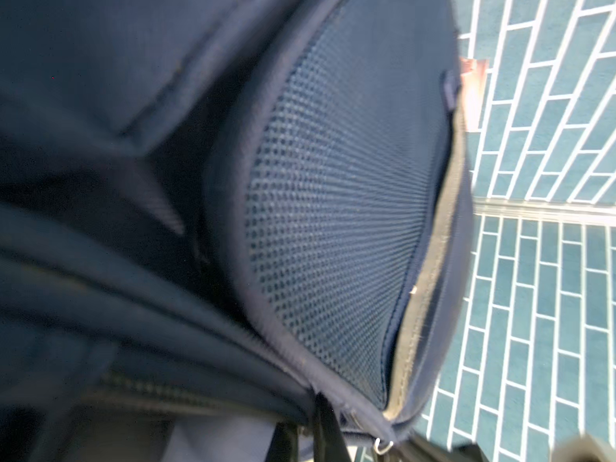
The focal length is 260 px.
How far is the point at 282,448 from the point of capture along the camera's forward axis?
68mm

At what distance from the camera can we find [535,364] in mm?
578

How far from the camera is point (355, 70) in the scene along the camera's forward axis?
7.6 centimetres

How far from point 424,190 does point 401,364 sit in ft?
0.28

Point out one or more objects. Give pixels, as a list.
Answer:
- mesh panel (337, 222)

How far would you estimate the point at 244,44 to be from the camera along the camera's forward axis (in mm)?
56

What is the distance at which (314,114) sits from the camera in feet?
0.21

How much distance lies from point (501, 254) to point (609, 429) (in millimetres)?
370

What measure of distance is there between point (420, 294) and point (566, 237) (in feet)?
2.61

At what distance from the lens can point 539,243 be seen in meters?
0.69

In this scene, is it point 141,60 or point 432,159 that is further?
point 432,159

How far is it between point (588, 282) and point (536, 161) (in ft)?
0.94

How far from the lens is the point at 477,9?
43.6 cm

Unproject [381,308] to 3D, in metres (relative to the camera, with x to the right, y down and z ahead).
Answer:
(0.031, 0.031, 0.111)

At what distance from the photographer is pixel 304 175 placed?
6.5cm

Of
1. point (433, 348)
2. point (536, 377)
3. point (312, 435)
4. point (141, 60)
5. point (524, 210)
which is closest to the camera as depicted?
point (141, 60)

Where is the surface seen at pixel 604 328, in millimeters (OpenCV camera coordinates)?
(636, 194, 563)

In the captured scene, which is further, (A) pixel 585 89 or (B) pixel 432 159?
(A) pixel 585 89
